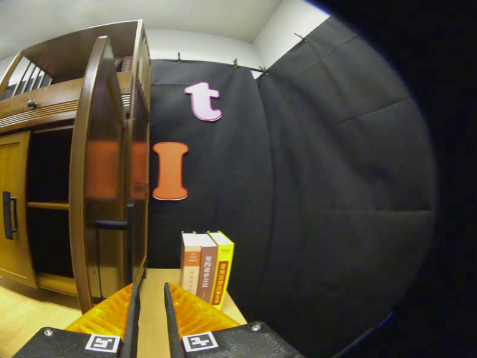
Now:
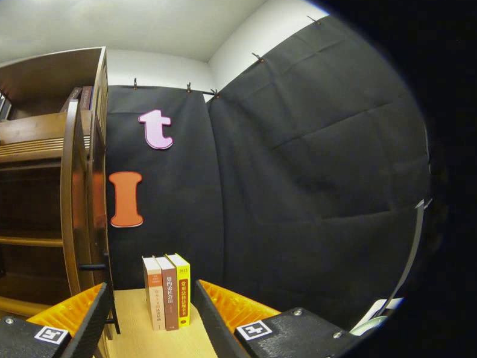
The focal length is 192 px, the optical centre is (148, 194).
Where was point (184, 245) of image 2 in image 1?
[229, 223]
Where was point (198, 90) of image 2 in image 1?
[245, 66]
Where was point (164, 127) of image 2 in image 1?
[212, 99]
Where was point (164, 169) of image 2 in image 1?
[211, 142]
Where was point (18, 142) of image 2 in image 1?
[54, 104]
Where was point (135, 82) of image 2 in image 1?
[179, 56]
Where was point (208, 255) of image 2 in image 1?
[253, 236]
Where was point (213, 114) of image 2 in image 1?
[263, 90]
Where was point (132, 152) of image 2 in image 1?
[178, 122]
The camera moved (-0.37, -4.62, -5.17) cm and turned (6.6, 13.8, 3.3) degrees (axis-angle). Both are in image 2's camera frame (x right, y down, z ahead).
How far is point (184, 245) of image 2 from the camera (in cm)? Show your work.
Same point in image 1: (229, 223)
Lens distortion: too large to triangulate
Depth by eye: about 100.4 cm
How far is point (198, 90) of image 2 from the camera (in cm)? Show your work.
Same point in image 1: (245, 66)
Lens distortion: too large to triangulate
Depth by eye: about 121.6 cm
